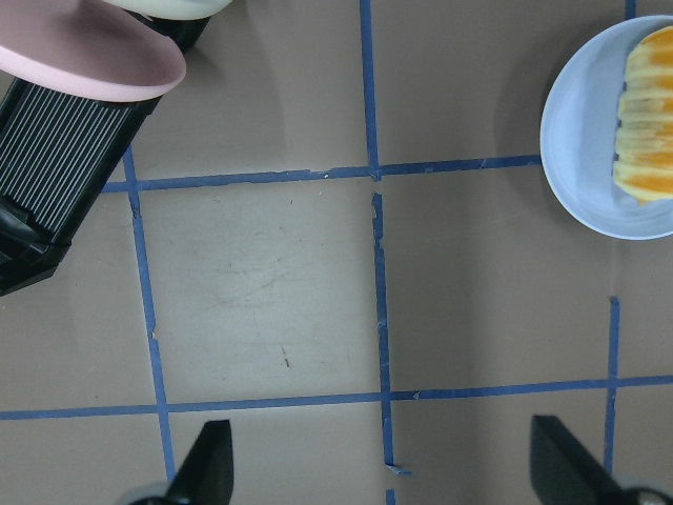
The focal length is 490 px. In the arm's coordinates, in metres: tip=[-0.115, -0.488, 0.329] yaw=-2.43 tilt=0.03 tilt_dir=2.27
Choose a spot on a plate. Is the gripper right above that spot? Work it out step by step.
Plate: at (578, 130)
Where the gripper would land: (354, 262)
Error right in the image ≈ 0.218 m
Error up in the image ≈ 0.125 m
Image right, in the arm's axes = (cos(yaw), sin(yaw)) = (cos(-2.43), sin(-2.43)) = (-0.757, -0.653)
Image up, in the arm's axes = (-sin(yaw), cos(yaw)) = (0.653, -0.757)
Move = error right × image right + error up × image up = 0.218 × (-0.757, -0.653) + 0.125 × (0.653, -0.757) = (-0.083, -0.237) m
Target = tip + move = (-0.115, -0.488) + (-0.083, -0.237) = (-0.198, -0.725) m
Distance to move = √((-0.083)² + (-0.237)²) = 0.251 m
Lined up (within 0.02 m)? 0.251 ≥ 0.02, so no
